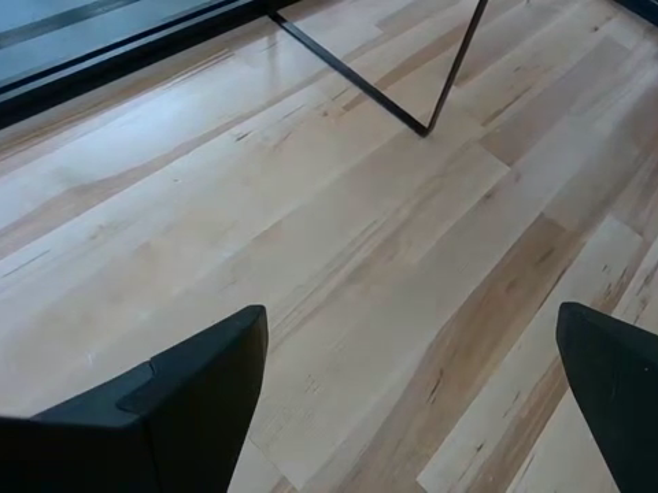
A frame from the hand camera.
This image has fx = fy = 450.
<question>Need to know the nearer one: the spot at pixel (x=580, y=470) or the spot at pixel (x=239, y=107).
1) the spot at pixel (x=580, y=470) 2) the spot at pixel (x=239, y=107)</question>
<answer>1) the spot at pixel (x=580, y=470)</answer>
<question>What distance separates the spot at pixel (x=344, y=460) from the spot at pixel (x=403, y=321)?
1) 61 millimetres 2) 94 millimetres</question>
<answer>2) 94 millimetres</answer>
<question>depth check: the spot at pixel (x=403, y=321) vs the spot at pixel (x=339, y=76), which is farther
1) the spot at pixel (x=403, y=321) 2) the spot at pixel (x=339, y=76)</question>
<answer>2) the spot at pixel (x=339, y=76)</answer>
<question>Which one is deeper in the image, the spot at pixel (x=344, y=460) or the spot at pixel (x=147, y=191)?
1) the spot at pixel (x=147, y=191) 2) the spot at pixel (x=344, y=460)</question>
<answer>1) the spot at pixel (x=147, y=191)</answer>
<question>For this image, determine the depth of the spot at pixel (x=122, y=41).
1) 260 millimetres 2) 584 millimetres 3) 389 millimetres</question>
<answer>3) 389 millimetres</answer>
